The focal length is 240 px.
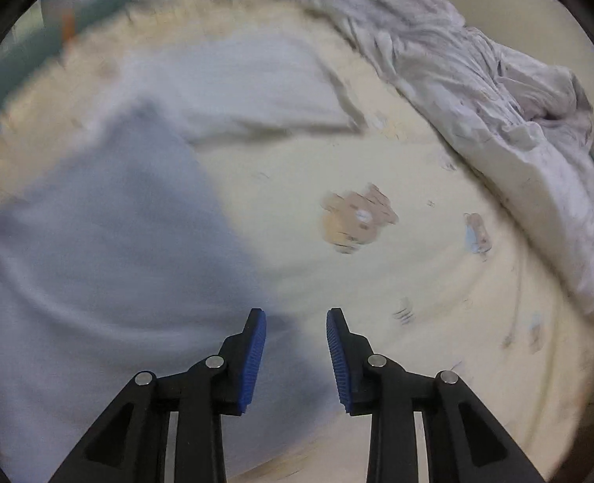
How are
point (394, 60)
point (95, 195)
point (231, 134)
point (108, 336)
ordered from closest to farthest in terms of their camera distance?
point (108, 336)
point (95, 195)
point (231, 134)
point (394, 60)

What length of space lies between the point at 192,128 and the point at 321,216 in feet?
0.507

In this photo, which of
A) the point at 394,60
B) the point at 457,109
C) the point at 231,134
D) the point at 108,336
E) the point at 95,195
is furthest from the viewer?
the point at 394,60

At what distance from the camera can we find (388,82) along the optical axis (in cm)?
33.3

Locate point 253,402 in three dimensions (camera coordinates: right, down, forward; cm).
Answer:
(-2.6, 9.7, 12.2)

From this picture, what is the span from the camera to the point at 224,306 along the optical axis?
144mm

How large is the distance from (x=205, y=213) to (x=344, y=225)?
10.7 centimetres

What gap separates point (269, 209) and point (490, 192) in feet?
0.956

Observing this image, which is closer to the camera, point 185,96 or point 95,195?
point 95,195

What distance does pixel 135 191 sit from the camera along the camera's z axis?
0.164m

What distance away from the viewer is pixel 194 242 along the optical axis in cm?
15.8

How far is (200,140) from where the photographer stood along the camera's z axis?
0.202m

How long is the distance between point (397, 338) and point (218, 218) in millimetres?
158

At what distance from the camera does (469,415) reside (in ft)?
0.151

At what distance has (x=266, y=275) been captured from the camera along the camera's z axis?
15.9 centimetres

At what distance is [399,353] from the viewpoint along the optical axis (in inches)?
5.99

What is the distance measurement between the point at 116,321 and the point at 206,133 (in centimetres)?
18.1

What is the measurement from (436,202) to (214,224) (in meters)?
0.215

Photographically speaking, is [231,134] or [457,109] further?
[457,109]

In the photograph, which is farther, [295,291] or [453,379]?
[295,291]

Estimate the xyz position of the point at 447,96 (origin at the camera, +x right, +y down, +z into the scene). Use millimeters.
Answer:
(235, -232, 276)

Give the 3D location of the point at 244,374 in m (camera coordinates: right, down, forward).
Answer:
(-0.018, 0.046, 0.074)

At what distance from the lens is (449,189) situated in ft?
0.783
